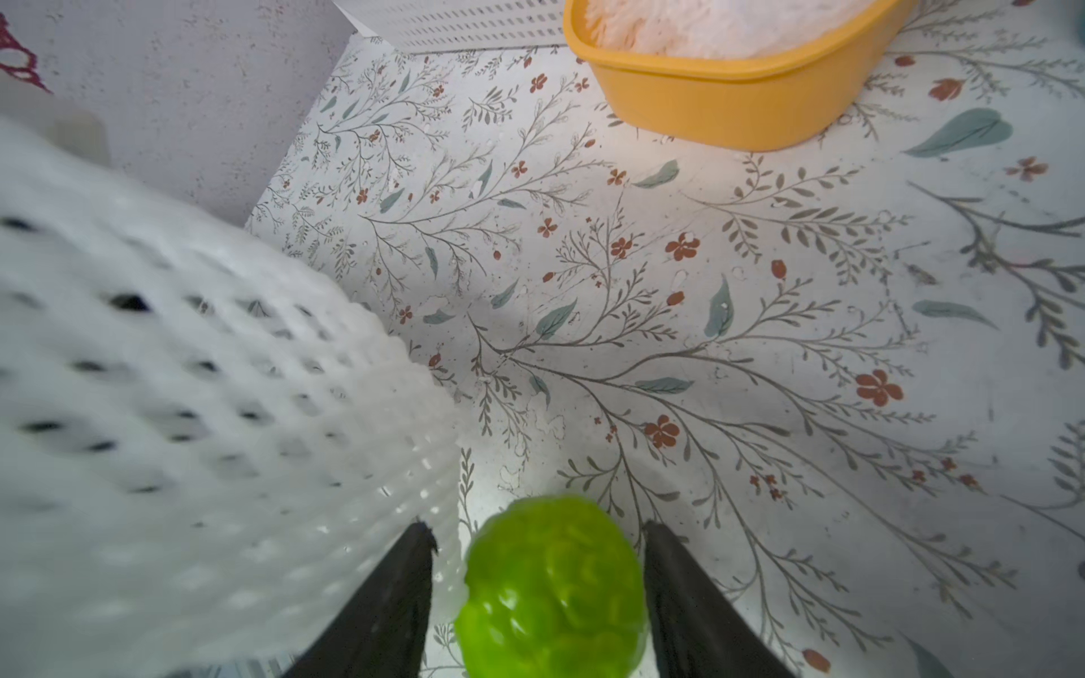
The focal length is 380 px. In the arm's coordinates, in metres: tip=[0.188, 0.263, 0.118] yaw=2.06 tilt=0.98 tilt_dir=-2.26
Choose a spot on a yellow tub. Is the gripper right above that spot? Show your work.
Yellow tub: at (751, 104)
Going straight down, the gripper lands at: (622, 534)
Error right in the image ≈ 0.077 m
Error up in the image ≈ 0.170 m
Image right, in the arm's axes = (cos(yaw), sin(yaw)) = (cos(2.06), sin(2.06)) = (-0.470, 0.883)
Image up, in the arm's axes = (-sin(yaw), cos(yaw)) = (-0.883, -0.470)
Move = error right × image right + error up × image up = 0.077 × (-0.470, 0.883) + 0.170 × (-0.883, -0.470) = (-0.186, -0.012) m
New position = tip + move = (0.188, 0.263) + (-0.186, -0.012) = (0.002, 0.251) m
Distance to move = √((-0.186)² + (-0.012)²) = 0.186 m
Lined up (within 0.02 m)? 0.186 ≥ 0.02, so no
